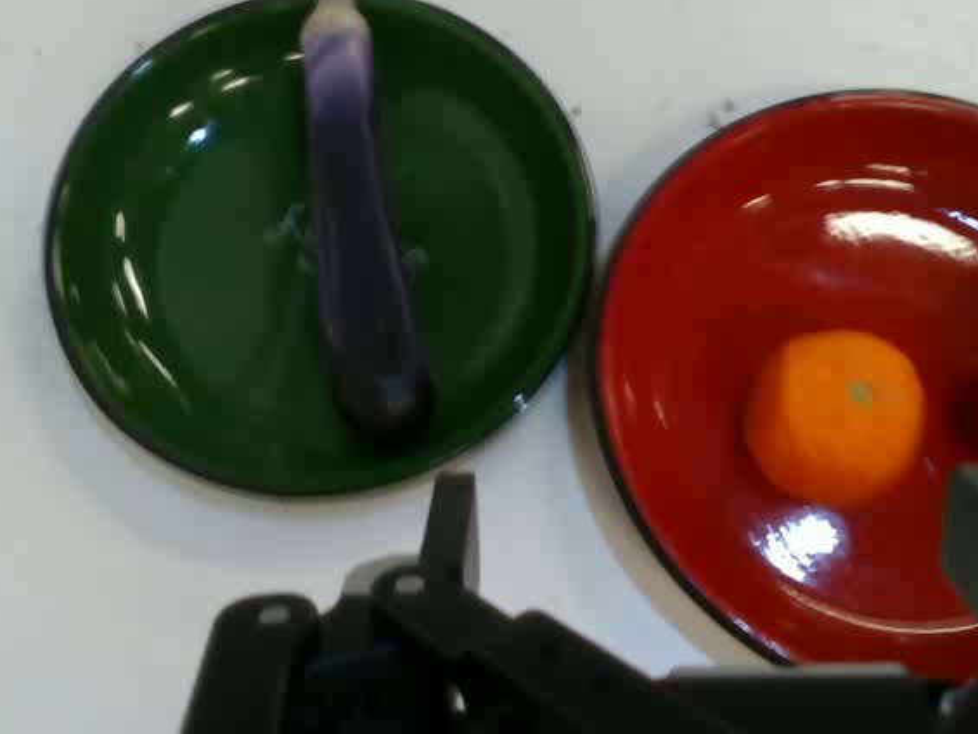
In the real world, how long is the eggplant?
18.7 centimeters
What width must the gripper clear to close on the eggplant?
3.2 centimeters
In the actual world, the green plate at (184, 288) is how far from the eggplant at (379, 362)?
10.2 centimeters
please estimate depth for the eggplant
40.5 centimeters
